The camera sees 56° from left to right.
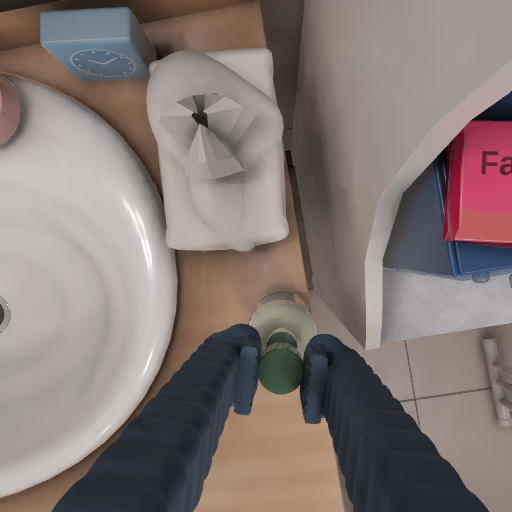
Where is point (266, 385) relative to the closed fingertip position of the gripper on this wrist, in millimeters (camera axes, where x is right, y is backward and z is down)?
(-9, 3, 8)

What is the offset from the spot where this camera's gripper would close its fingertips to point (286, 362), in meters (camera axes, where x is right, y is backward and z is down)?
(0.003, 0.004, -0.006)

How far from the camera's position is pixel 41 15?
0.404m

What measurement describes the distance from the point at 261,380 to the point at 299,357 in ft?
0.088

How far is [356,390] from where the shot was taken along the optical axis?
208 mm

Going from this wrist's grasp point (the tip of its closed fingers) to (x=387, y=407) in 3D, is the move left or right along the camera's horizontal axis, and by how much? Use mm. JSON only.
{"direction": "right", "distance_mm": 36}

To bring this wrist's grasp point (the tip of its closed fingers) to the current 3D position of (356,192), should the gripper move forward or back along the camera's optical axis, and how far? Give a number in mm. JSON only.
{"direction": "forward", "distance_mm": 106}

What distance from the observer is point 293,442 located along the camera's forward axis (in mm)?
483

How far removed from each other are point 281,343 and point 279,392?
3.1cm

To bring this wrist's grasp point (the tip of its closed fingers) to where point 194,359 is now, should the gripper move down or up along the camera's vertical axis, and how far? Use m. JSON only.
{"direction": "up", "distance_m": 0.020}

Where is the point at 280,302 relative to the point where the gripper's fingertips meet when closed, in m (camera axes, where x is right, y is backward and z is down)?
(0.003, -0.072, -0.034)

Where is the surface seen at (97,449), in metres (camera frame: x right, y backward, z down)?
(-0.161, -0.493, 0.197)

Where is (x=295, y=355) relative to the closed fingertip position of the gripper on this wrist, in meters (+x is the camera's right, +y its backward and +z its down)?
(0.009, 0.004, -0.010)

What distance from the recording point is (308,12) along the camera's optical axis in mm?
508

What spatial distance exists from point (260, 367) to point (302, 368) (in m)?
0.025

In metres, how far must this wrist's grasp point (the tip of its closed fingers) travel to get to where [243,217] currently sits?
0.168

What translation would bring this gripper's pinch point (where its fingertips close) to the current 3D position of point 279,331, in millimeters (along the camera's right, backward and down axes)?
(1, -35, -18)

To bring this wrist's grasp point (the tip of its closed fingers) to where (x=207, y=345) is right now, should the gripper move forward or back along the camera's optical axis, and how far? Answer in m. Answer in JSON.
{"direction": "back", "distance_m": 0.033}

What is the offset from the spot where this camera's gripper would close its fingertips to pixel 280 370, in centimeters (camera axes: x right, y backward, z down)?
(0.0, 0.3, -0.1)

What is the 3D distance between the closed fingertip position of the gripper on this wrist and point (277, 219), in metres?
0.164
